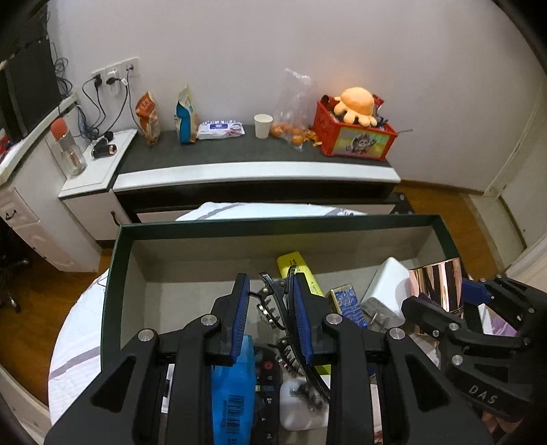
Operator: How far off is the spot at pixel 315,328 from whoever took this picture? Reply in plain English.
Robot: It's roughly 7.4 centimetres from the lens.
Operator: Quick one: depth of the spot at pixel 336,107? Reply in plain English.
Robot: About 72.0 centimetres.
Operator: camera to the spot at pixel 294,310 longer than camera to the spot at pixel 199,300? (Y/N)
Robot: N
